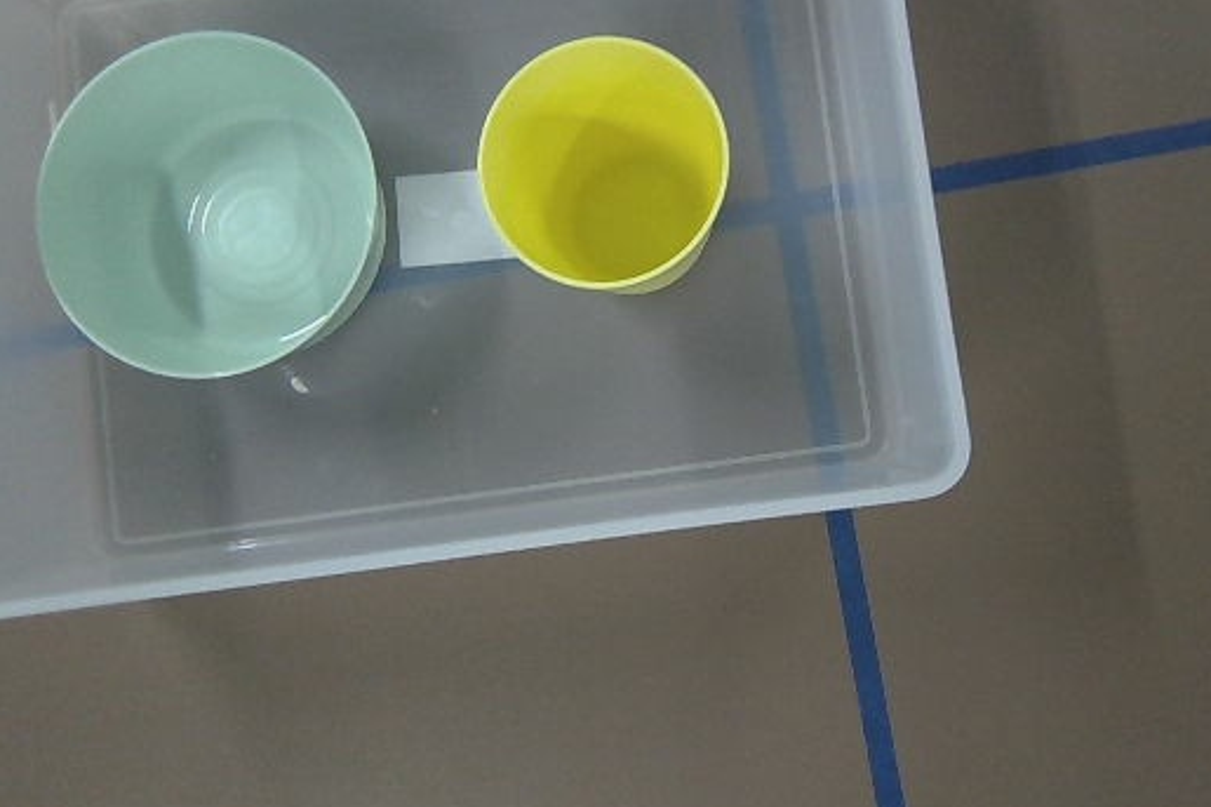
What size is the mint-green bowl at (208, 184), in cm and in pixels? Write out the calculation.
True size ≈ 11.6 cm
Opposite edges: (41, 246), (372, 163)
Size in the image = √((372 − 41)² + (246 − 163)²) = 341 px
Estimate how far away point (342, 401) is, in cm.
41.8
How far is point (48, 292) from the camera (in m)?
0.409
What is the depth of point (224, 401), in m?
0.420
